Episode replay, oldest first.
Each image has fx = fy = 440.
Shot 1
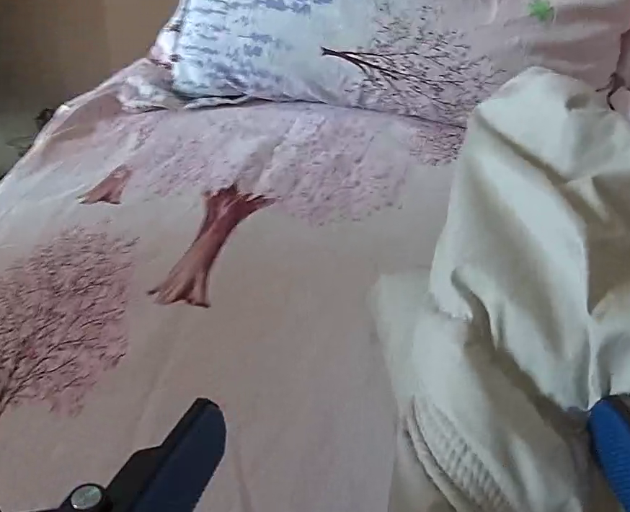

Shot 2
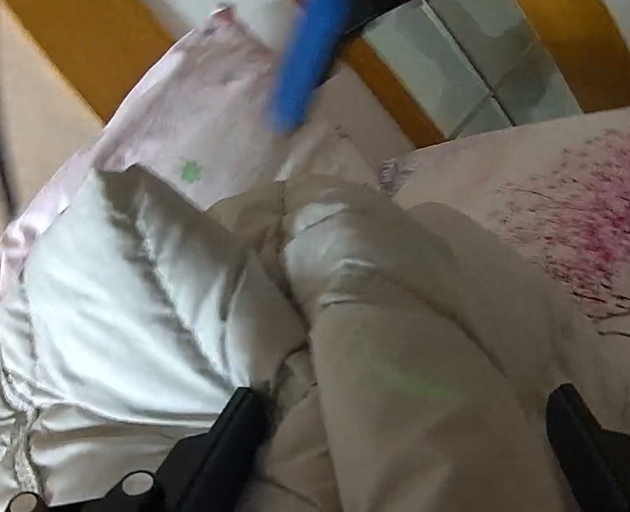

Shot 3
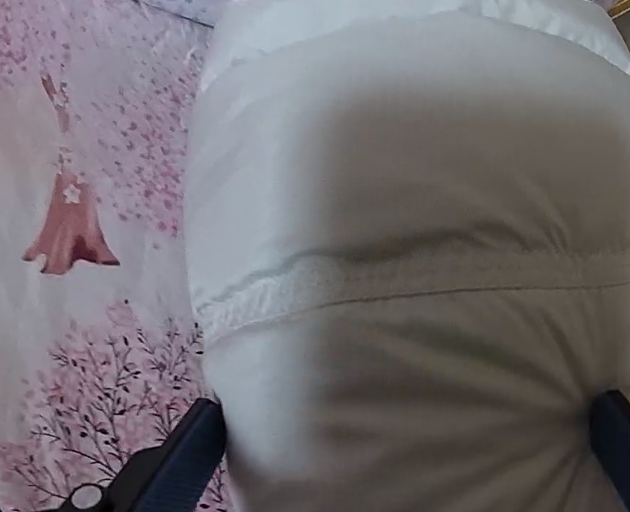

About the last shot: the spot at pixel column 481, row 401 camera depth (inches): 3
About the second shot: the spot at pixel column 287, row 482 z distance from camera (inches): 3
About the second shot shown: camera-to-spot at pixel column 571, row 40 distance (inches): 49
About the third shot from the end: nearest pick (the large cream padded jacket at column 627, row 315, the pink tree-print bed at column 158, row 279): large cream padded jacket
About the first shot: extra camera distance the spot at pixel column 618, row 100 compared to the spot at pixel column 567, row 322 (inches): 9
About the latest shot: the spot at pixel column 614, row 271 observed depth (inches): 4
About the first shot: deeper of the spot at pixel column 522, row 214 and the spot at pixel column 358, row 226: spot at pixel column 358, row 226
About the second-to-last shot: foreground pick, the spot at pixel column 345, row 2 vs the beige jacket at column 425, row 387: beige jacket at column 425, row 387
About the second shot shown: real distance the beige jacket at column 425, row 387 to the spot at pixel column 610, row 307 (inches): 7
